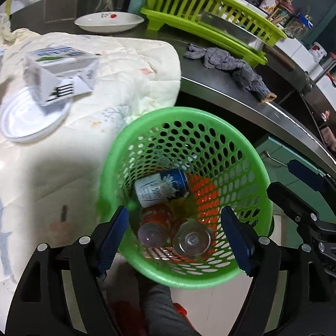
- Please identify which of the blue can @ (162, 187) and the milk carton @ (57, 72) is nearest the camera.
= milk carton
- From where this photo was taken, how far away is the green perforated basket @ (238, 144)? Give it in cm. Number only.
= 27.4
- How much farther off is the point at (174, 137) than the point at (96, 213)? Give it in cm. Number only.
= 14.6
